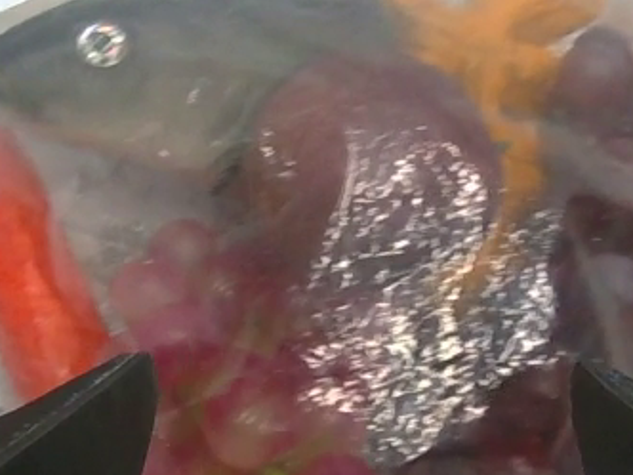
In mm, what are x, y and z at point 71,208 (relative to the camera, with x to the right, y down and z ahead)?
(-59, -7, 186)

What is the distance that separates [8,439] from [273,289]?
0.236 feet

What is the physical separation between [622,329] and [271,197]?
0.09m

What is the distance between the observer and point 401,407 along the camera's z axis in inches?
6.28

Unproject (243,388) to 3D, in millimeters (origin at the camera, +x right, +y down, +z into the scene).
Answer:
(-15, 32, 159)

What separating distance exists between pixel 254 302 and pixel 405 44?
0.242 ft

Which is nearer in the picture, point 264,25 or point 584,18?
point 264,25

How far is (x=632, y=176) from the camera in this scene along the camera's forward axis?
0.19 meters

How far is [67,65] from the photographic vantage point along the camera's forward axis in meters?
0.17

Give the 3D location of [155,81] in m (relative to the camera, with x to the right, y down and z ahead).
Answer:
(-0.036, -0.035, 0.172)

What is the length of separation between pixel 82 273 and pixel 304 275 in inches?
2.27

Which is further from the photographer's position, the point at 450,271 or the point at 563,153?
the point at 563,153

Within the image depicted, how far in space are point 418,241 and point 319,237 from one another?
2.2cm

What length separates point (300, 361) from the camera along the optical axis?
0.520ft

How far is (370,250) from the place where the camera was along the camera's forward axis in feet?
0.53

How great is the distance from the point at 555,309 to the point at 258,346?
6.9 centimetres

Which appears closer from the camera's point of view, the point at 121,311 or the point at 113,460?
the point at 113,460

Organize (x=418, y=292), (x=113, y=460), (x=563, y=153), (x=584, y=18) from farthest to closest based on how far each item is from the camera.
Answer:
(x=584, y=18) > (x=563, y=153) > (x=418, y=292) > (x=113, y=460)

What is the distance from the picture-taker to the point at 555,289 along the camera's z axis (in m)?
0.17

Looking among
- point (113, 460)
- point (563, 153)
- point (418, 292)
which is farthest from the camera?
point (563, 153)

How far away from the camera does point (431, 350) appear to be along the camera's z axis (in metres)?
0.16

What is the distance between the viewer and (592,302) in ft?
0.57

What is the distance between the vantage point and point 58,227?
0.18m
